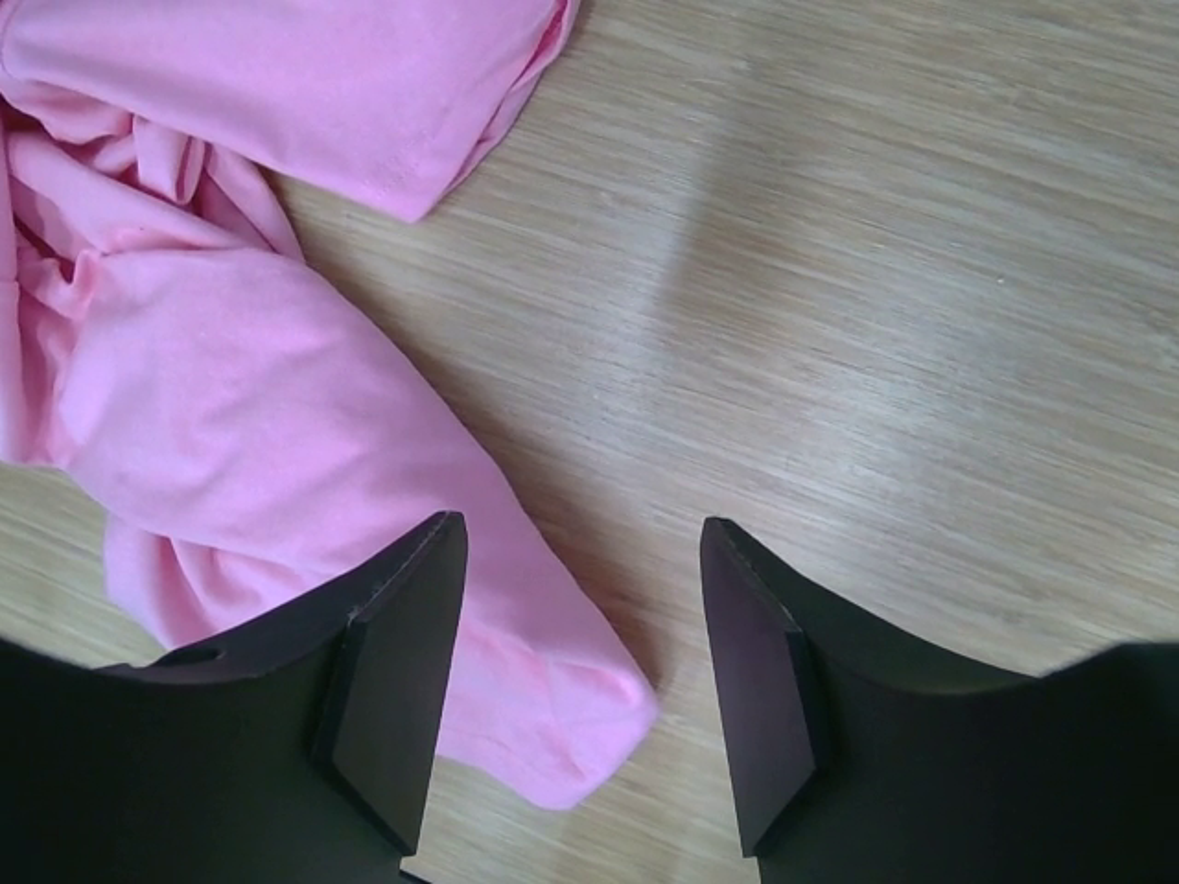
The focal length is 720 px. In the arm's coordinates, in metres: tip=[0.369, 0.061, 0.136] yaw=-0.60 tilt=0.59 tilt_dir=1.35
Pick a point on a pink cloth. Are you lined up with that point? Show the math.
Pink cloth: pixel (255, 437)
Spot straight below the gripper: (665, 386)
Error right in the image ≈ -0.143 m
Error up in the image ≈ -0.018 m
Image right, in the arm's axes = (cos(yaw), sin(yaw)) = (cos(-0.60), sin(-0.60)) = (0.825, -0.565)
Image up, in the arm's axes = (-sin(yaw), cos(yaw)) = (0.565, 0.825)
Move = error right × image right + error up × image up = -0.143 × (0.825, -0.565) + (-0.018) × (0.565, 0.825) = (-0.128, 0.066) m
Target = tip + move = (0.369, 0.061) + (-0.128, 0.066) = (0.241, 0.127) m
Length of the move = √((-0.128)² + 0.066²) = 0.144 m
Lined up (within 0.02 m)? 0.144 ≥ 0.02, so no
